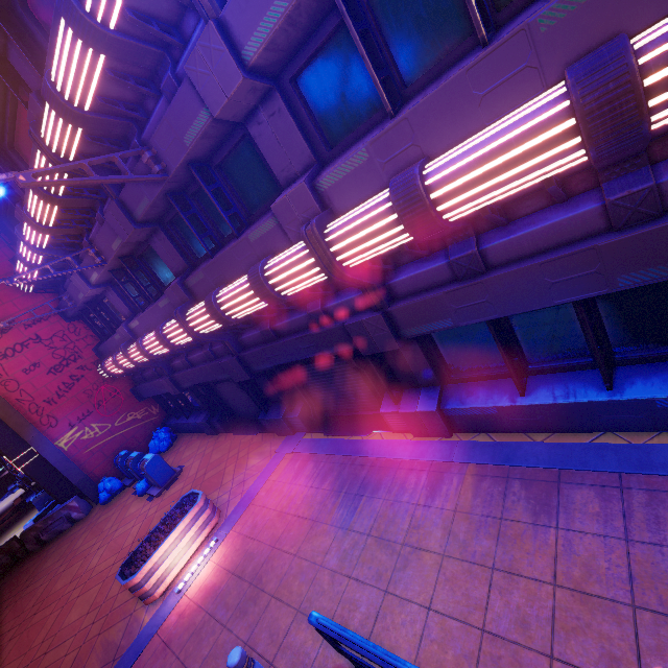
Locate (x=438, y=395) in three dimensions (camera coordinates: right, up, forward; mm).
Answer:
(2083, -1213, 6633)

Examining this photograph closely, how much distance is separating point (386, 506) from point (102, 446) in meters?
14.3

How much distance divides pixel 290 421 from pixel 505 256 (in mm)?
7401

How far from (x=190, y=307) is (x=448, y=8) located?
753cm

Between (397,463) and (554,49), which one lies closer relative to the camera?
(554,49)

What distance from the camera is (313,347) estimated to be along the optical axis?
7.40m

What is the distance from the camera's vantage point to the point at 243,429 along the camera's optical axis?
40.8ft

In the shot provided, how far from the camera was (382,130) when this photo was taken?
4.24 m

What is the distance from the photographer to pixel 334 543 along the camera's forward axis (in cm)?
606

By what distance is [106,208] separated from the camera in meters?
8.83

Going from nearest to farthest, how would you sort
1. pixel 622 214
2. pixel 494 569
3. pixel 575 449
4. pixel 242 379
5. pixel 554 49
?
pixel 554 49
pixel 622 214
pixel 494 569
pixel 575 449
pixel 242 379

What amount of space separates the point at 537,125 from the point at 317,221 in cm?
281

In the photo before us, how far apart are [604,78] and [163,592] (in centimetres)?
1078

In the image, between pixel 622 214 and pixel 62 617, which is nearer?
pixel 622 214

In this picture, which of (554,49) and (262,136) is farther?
(262,136)

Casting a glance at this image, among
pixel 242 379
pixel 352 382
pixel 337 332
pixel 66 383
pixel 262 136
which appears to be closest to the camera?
pixel 262 136

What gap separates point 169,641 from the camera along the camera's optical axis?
6.20m

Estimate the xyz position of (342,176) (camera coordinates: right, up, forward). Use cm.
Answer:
(13, 228, 484)

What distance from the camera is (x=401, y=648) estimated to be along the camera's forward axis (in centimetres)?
419

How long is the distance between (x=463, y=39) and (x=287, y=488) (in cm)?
876

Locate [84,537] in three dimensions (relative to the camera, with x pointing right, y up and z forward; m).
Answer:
(-9.08, -7.37, 12.13)

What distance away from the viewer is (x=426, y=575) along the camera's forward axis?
4.75 metres

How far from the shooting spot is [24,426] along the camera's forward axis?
13094 mm
